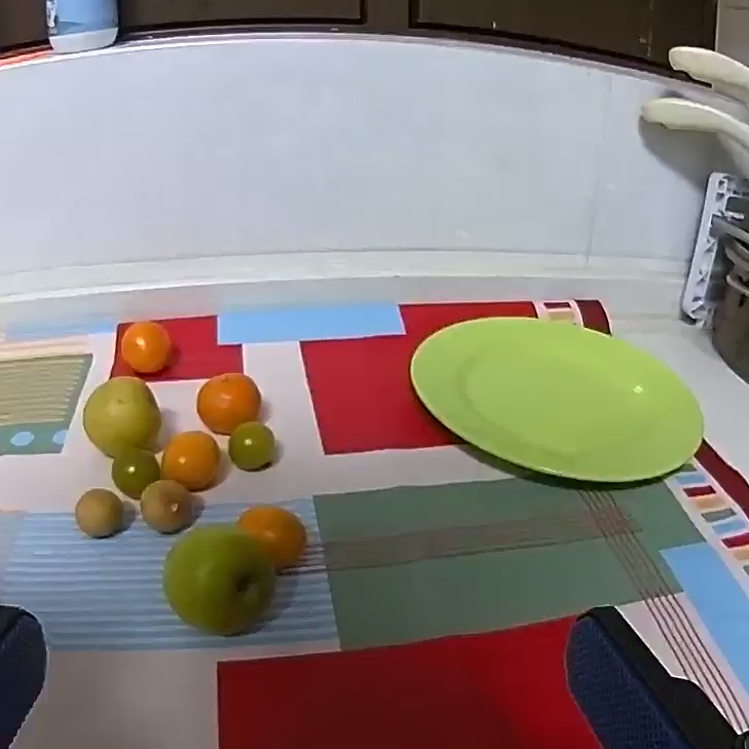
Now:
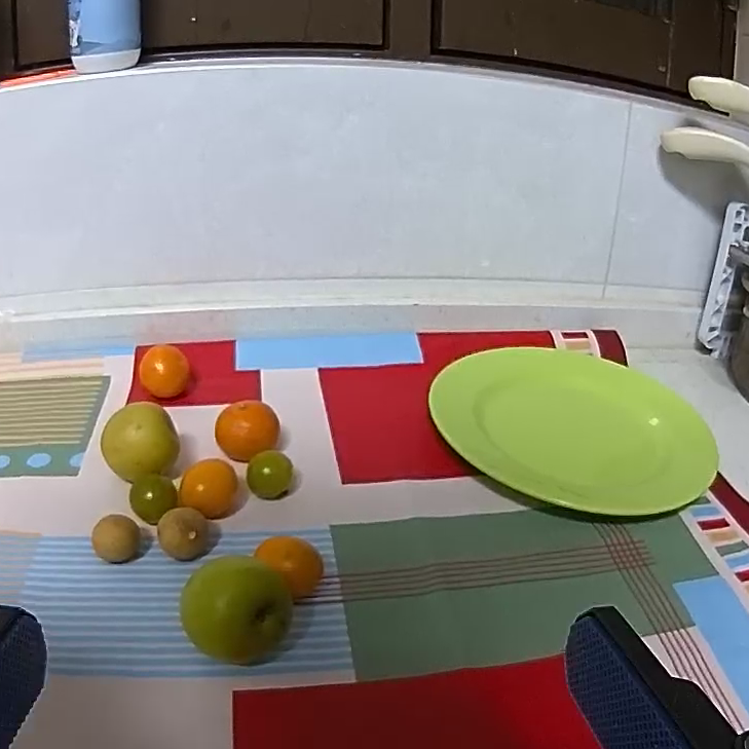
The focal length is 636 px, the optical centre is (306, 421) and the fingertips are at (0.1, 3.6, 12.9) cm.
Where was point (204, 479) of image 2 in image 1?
[186, 451]
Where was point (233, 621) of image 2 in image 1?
[215, 591]
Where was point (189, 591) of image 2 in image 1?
[170, 562]
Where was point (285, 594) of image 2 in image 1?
[267, 564]
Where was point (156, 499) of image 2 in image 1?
[139, 473]
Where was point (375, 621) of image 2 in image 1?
[359, 589]
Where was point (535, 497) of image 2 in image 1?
[520, 465]
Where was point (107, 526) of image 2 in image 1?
[90, 501]
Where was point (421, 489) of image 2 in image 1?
[405, 458]
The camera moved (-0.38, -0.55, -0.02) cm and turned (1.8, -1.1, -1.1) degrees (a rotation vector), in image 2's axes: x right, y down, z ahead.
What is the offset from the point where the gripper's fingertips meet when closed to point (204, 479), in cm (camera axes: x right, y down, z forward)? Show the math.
Match in image 1: (186, 451)
Lens distortion: small
With the camera's turn undone = (186, 451) rotated by (-1.8, 1.1, 1.1) degrees = (198, 469)
Disparity in y = 469 - 479 = -10 px
Pixels from centre = 469 - 421 = 48 px
Depth = (focal length * move down - pixels from centre * move ahead) / disparity = (636 * (-0.55) - 48 * (-0.02)) / (-10) = (-349.8 - (-0.96)) / (-10) = -348.84 / (-10) = 34.9 cm
Right of the camera = (x - centre x) * depth / focal length = (204 - 306) * 34.9 / 636 = -5.6 cm
Down from the camera = (y - centre y) * depth / focal length = (479 - 421) * 34.9 / 636 = 3.2 cm
From the fingertips = (right, down, depth) - fingertips = (-5.6, 3.2, 34.9) - (0.1, 3.6, 12.9) = (-5.7, -0.4, 22.0) cm
Between the fingers? no
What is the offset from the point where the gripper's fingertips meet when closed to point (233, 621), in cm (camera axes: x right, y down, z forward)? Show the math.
Match in image 1: (215, 591)
Lens distortion: too large to triangulate
Depth ~ 25.5 cm
Right of the camera ~ -3.0 cm
Down from the camera ~ 8.3 cm
From the fingertips = (right, down, depth) - fingertips = (-3.0, 8.3, 25.5) - (0.1, 3.6, 12.9) = (-3.1, 4.7, 12.6) cm
Between the fingers? no
